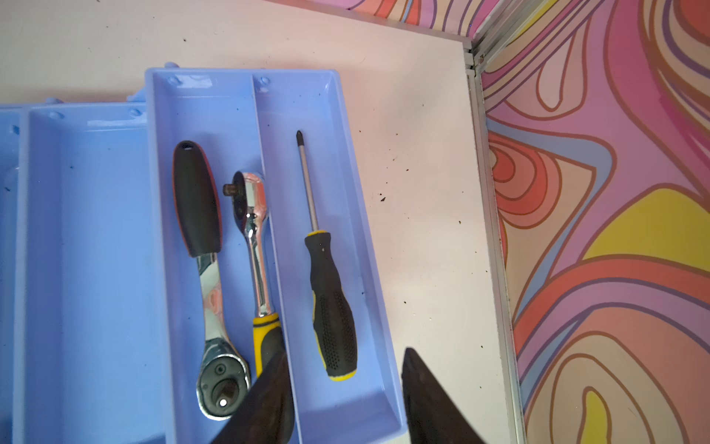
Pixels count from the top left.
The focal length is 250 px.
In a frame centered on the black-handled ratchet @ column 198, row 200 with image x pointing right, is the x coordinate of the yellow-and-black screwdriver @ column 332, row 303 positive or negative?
positive
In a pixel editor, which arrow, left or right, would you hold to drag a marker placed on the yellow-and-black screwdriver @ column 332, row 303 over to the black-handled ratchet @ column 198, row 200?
left
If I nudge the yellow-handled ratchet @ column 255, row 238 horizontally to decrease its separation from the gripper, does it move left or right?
right
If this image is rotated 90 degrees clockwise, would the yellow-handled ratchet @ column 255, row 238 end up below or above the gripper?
above
